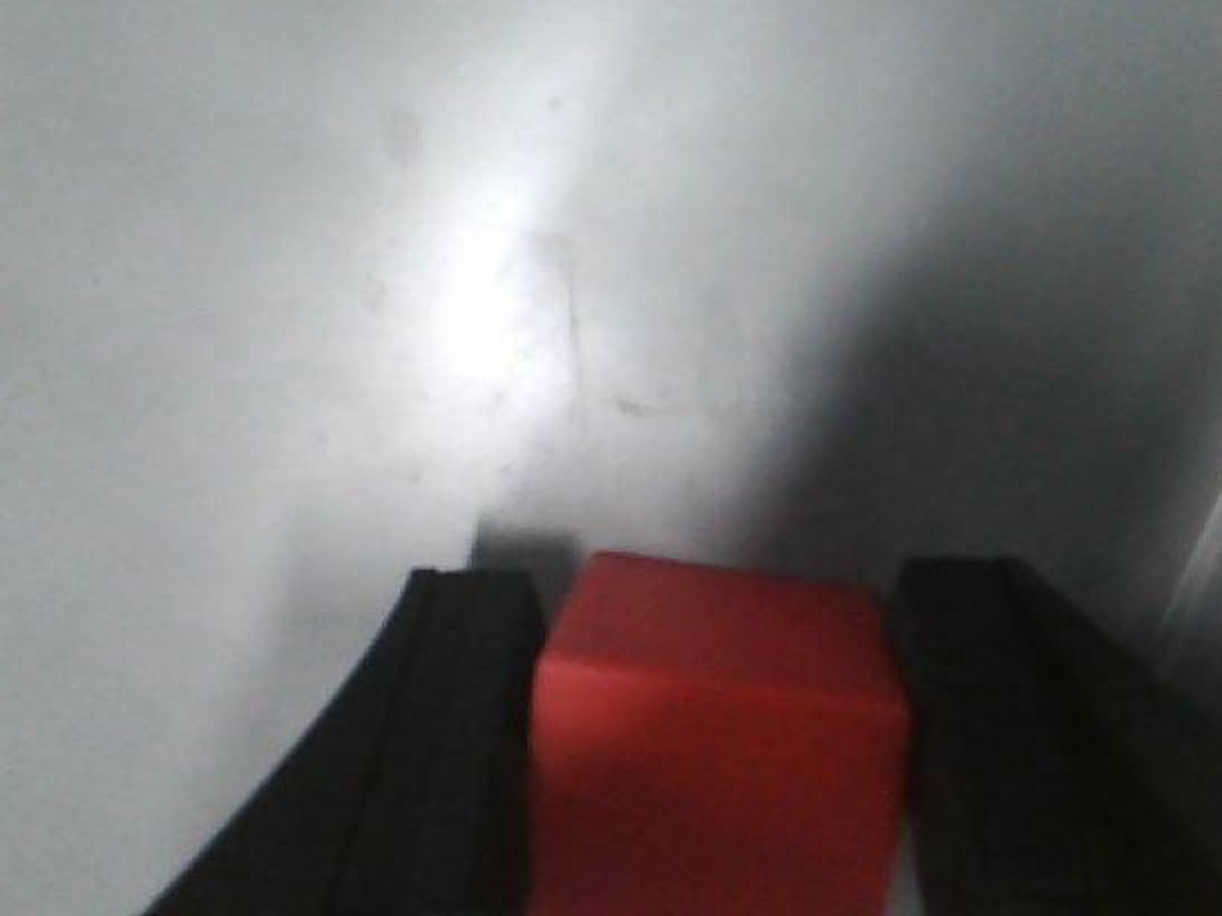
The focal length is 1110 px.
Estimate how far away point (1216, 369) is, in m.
0.137
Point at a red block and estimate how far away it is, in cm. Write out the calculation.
Pixel: (722, 709)
Endpoints: (532, 734), (907, 738)
Apparent size = √((907 - 532)² + (738 - 734)²) = 375 px
True size ≈ 3.3 cm
Depth = focal length · true size / apparent size = 1110 · 3.3 / 375 = 9.8 cm
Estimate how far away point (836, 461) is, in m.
0.141
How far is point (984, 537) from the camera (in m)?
0.141
